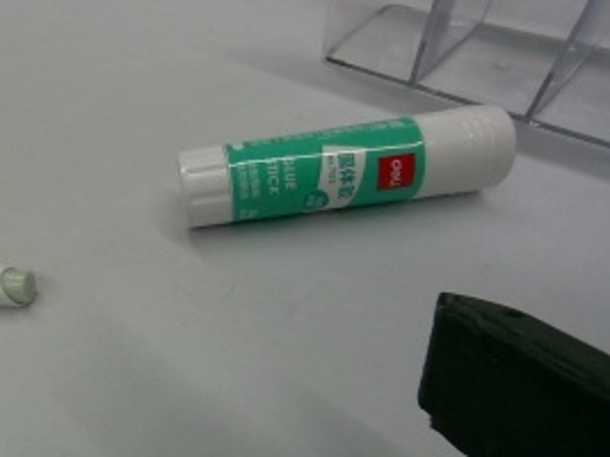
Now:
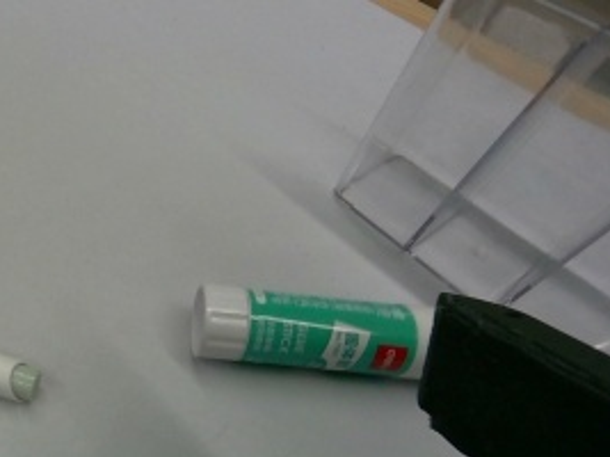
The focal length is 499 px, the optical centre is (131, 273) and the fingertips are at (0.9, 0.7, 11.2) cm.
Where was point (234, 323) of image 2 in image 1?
[211, 174]
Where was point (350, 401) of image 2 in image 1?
[369, 236]
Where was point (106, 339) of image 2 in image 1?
[98, 237]
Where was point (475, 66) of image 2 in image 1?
out of view
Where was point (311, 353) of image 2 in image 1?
[306, 186]
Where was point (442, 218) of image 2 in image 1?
[442, 43]
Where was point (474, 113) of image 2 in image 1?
out of view
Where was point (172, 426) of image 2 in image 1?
[175, 297]
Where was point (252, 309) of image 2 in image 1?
[230, 158]
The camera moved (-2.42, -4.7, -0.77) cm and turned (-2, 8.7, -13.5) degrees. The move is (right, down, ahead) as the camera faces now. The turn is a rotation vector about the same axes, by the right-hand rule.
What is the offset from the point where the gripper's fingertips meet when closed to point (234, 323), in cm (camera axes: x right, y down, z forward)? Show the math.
In image 1: (211, 174)
Lens distortion: small
With the camera's turn undone = (211, 174) rotated by (2, -8.7, 13.5) degrees = (158, 170)
Parallax in y = 170 − 323 = -153 px
Pixels from centre = 170 − 273 = -103 px
Depth = (focal length × move down − pixels from centre × move ahead) / parallax = (499 × (-4.7) − (-103) × (-0.77)) / (-153) = (-2345.3 − 79.31) / (-153) = -2424.61 / (-153) = 15.8 cm
Right of the camera = (x − centre x) × depth / focal length = (234 − 131) × 15.8 / 499 = 3.3 cm
Down from the camera = (y − centre y) × depth / focal length = (323 − 273) × 15.8 / 499 = 1.6 cm
Offset = (right, down, depth) − fingertips = (3.3, 1.6, 15.8) − (0.9, 0.7, 11.2) = (2.4, 0.9, 4.6) cm
Between the fingers? no
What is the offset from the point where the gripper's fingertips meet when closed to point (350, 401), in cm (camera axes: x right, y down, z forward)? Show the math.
In image 1: (369, 236)
Lens distortion: small
With the camera's turn undone = (369, 236) rotated by (2, -8.7, 13.5) degrees = (286, 266)
Parallax in y = 266 − 401 = -135 px
Pixels from centre = 266 − 273 = -7 px
Depth = (focal length × move down − pixels from centre × move ahead) / parallax = (499 × (-4.7) − (-7) × (-0.77)) / (-135) = (-2345.3 − 5.39) / (-135) = -2350.69 / (-135) = 17.4 cm
Right of the camera = (x − centre x) × depth / focal length = (350 − 131) × 17.4 / 499 = 7.6 cm
Down from the camera = (y − centre y) × depth / focal length = (401 − 273) × 17.4 / 499 = 4.5 cm
Offset = (right, down, depth) − fingertips = (7.6, 4.5, 17.4) − (0.9, 0.7, 11.2) = (6.7, 3.8, 6.2) cm
Between the fingers? no
